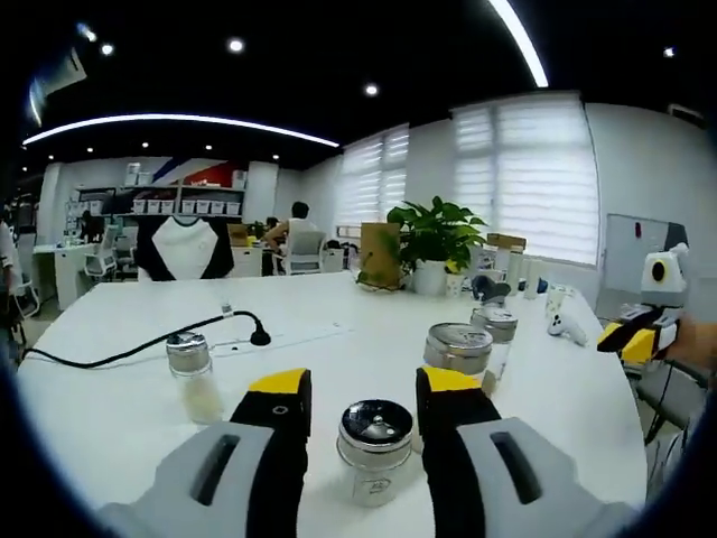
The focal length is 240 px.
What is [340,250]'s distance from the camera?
320.7cm

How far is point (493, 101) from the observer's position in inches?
76.27

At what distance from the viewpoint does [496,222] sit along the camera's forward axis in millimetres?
2113

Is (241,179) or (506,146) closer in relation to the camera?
(506,146)

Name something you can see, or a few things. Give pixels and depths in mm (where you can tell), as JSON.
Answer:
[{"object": "potted plant", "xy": [431, 235], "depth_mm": 798}, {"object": "small glass seasoning bottle", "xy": [375, 448]}, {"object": "white controller", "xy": [566, 325]}, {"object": "white table", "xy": [336, 325], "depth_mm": 489}, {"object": "black cable", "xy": [168, 334]}]

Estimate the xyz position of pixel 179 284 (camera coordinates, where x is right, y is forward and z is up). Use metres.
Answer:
(-0.661, 0.641, -0.064)

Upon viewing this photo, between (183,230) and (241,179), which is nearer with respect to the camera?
(183,230)

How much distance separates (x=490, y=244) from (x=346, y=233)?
110.24 inches

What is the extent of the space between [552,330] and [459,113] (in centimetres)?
284.8

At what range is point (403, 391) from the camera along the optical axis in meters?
0.269

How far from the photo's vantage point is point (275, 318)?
483 millimetres

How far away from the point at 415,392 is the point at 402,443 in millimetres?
183

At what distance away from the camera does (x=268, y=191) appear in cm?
465.6

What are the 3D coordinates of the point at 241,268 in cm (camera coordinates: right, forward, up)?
(-142.3, 241.9, -2.7)

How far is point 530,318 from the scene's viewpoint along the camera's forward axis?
1.863ft

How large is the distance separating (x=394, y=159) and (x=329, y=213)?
1.767 meters

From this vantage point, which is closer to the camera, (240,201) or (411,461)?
(411,461)

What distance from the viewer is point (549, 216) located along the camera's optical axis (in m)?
1.685
